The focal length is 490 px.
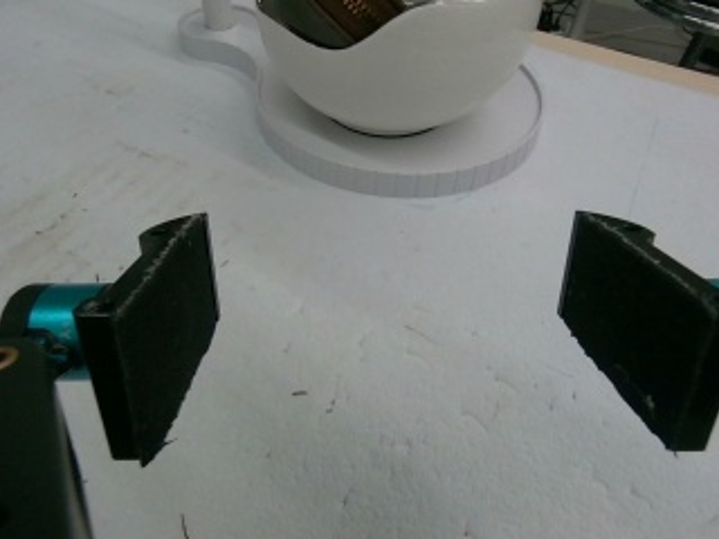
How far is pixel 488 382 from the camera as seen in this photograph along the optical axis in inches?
7.04

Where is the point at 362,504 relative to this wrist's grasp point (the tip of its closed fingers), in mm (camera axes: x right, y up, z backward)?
(-6, -66, -38)

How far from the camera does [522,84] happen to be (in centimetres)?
29.2

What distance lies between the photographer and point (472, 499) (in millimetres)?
152

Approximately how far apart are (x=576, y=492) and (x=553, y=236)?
11.5cm

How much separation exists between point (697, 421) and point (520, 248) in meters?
0.150

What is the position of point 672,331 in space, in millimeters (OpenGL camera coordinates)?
(50, -10, -78)

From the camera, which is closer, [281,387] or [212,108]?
[281,387]

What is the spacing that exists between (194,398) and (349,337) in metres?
0.060

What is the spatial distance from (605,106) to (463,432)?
0.238 metres

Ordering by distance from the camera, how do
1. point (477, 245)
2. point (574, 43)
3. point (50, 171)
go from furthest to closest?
point (574, 43)
point (50, 171)
point (477, 245)

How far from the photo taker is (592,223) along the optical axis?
0.098 metres

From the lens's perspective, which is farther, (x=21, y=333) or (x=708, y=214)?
(x=708, y=214)

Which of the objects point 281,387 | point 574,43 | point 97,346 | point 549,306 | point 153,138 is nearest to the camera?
point 97,346

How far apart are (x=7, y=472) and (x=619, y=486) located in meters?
0.167

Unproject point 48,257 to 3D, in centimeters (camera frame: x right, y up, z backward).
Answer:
(-13.7, 0.5, -21.0)

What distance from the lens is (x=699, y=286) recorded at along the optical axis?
0.077 m

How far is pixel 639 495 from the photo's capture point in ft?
0.509

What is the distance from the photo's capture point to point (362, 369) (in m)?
0.181

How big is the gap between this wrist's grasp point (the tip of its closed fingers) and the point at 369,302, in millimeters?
88

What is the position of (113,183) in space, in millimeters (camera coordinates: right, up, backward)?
(-124, 44, -243)

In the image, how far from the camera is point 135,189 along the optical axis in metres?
0.241

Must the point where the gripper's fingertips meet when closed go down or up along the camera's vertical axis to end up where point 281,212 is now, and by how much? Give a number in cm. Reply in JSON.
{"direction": "up", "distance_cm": 3.4}

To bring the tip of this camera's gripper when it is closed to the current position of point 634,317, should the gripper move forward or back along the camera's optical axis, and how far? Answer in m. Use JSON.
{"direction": "back", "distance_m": 0.025}

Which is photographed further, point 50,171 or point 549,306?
point 50,171

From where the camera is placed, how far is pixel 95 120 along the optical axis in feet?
0.914

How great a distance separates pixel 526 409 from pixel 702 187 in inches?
6.79
